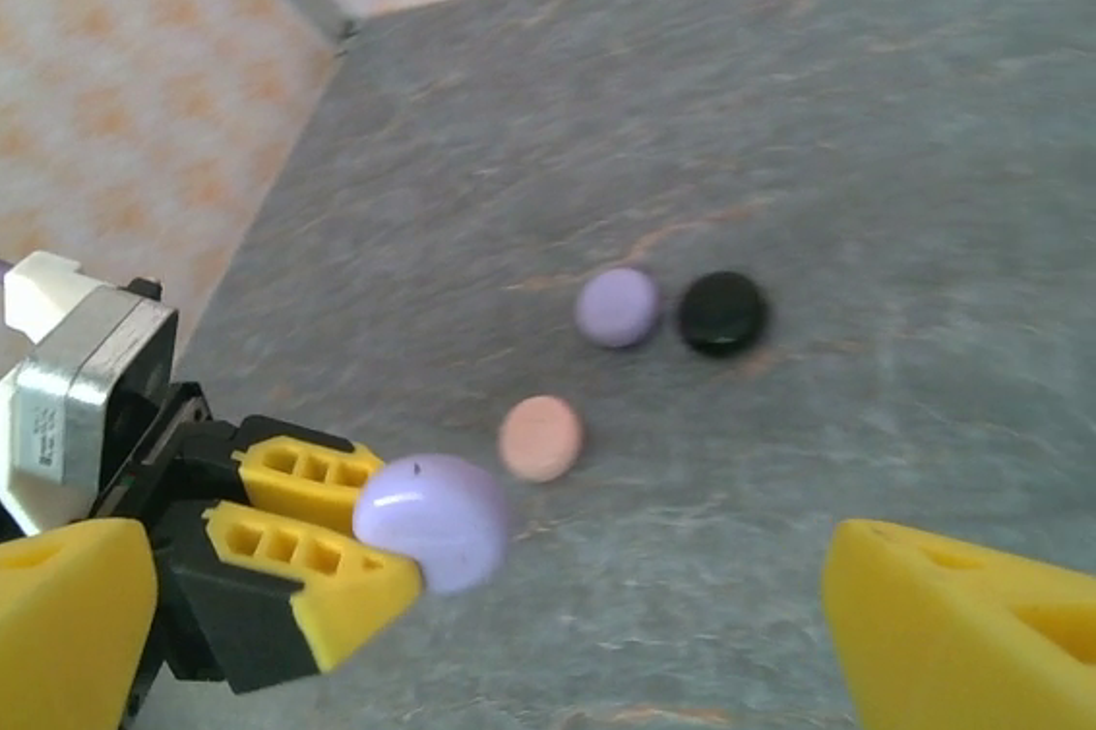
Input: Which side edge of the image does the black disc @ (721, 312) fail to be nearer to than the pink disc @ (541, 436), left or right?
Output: left
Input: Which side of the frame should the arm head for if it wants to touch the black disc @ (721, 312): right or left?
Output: right
